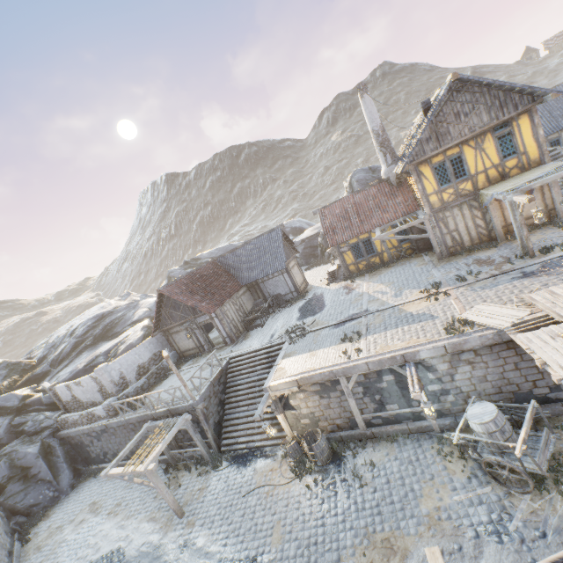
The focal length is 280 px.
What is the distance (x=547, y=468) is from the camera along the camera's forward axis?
8.14 m

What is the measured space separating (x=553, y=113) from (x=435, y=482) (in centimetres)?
2876

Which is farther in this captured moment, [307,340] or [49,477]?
[49,477]

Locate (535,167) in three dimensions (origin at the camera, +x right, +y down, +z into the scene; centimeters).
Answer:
(1294, -581, 1435)

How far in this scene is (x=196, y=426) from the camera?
15633mm

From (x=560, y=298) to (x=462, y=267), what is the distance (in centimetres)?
600

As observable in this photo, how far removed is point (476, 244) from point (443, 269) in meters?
2.73

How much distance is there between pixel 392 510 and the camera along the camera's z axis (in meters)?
9.09

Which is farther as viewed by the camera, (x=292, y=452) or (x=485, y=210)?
(x=485, y=210)

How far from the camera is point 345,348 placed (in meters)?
12.5

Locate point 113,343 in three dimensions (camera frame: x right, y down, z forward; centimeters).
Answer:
(-1674, 616, 2797)

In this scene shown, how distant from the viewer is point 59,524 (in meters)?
16.3

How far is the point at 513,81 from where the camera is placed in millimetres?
71188

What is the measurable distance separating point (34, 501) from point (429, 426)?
2439 centimetres

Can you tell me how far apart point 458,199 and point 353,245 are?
745 centimetres

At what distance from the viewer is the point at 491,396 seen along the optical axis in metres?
10.1

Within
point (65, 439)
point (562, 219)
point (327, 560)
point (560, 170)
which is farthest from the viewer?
point (65, 439)

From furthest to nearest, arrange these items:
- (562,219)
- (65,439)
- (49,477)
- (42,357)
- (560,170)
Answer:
(42,357) > (65,439) > (49,477) > (562,219) > (560,170)

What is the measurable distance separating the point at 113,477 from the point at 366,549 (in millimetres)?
11494

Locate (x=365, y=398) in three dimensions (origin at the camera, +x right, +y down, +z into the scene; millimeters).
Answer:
(3518, 4881, 11789)

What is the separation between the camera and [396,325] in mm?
12719

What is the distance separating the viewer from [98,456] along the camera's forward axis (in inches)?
771
